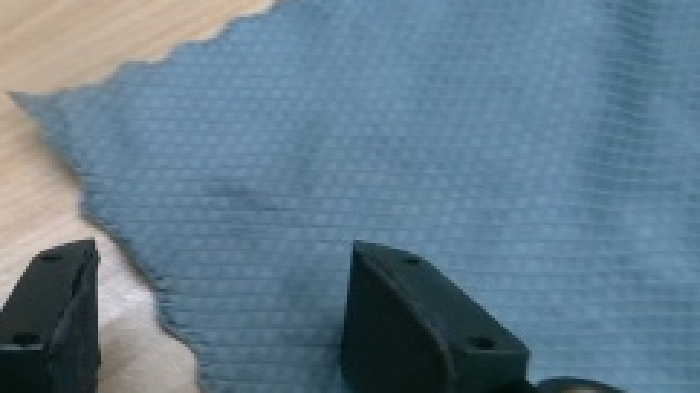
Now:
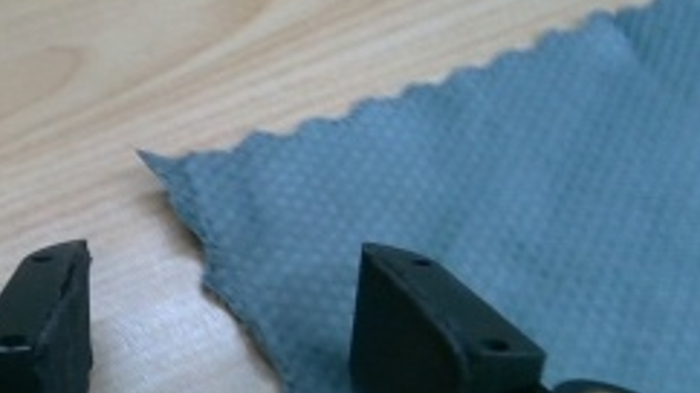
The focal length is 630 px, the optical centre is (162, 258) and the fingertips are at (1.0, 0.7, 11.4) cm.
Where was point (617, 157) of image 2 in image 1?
[479, 44]
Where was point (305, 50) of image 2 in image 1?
out of view
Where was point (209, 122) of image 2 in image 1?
[80, 58]
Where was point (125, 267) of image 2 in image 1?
[3, 202]
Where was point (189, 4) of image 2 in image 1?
out of view
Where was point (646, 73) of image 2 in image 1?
out of view
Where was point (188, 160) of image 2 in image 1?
[60, 97]
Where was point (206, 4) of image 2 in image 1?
out of view
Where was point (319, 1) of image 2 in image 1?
out of view
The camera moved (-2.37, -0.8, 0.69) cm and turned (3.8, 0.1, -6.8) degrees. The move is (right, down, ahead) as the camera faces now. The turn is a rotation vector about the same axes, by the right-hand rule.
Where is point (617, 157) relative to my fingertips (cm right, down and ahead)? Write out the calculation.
Same point in image 1: (479, 44)
Lens distortion: small
Without the rotation = (479, 44) rotated by (-3.8, -0.1, 6.8) degrees = (492, 128)
Parallax in x = 492 - 617 = -125 px
Pixels from centre = 492 - 162 = 330 px
Depth = (focal length × move right - pixels from centre × move ahead) / parallax = (630 × (-2.37) - 330 × 0.69) / (-125) = (-1493.1 - 227.7) / (-125) = -1720.8 / (-125) = 13.8 cm
Right of the camera = (x - centre x) × depth / focal length = (617 - 162) × 13.8 / 630 = 10.0 cm
Down from the camera = (y - centre y) × depth / focal length = (157 - 258) × 13.8 / 630 = -2.2 cm
Offset = (right, down, depth) - fingertips = (10.0, -2.2, 13.8) - (1.0, 0.7, 11.4) = (9.0, -2.9, 2.4) cm
Between the fingers? no
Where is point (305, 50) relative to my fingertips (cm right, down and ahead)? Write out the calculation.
Same point in image 1: out of view, so can't triangulate
Depth ≈ 15.0 cm
Right of the camera = (x - centre x) × depth / focal length = (305 - 162) × 15.0 / 630 = 3.4 cm
Down from the camera = (y - centre y) × depth / focal length = (50 - 258) × 15.0 / 630 = -5.0 cm
Offset = (right, down, depth) - fingertips = (3.4, -5.0, 15.0) - (1.0, 0.7, 11.4) = (2.4, -5.7, 3.6) cm
Between the fingers? no
